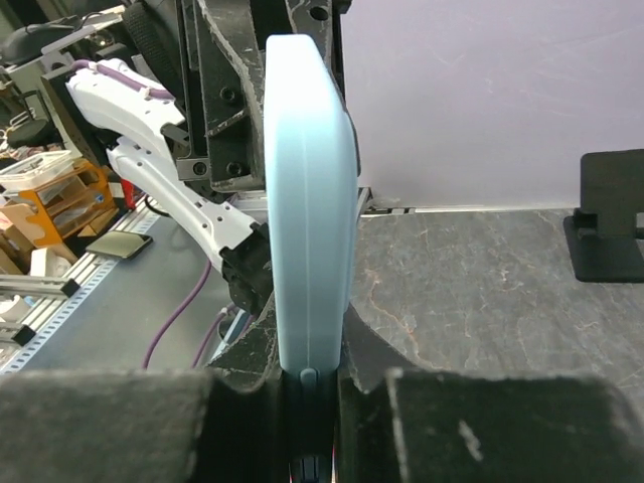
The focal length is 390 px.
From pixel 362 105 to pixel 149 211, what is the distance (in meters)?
0.56

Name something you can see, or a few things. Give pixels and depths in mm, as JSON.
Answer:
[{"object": "phone", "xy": [307, 201], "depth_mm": 56}]

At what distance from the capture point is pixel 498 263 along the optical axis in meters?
0.52

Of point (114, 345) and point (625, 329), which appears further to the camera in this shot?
point (114, 345)

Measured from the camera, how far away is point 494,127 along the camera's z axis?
58.5 cm

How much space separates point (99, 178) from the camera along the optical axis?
2.42 meters

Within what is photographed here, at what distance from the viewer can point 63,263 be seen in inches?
88.68

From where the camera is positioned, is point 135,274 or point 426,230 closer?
point 426,230

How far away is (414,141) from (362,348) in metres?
0.60

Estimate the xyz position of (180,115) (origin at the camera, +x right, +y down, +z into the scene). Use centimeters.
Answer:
(-12.2, -11.1, 34.3)

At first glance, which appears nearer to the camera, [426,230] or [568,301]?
[568,301]

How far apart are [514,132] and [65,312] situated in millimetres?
810

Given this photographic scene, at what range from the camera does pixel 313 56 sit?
75 mm

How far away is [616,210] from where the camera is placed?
422 mm

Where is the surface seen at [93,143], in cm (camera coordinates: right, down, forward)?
(-26.4, -11.5, 45.3)

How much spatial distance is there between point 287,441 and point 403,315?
0.43 metres

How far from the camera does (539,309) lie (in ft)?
1.47

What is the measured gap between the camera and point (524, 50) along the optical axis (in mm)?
507
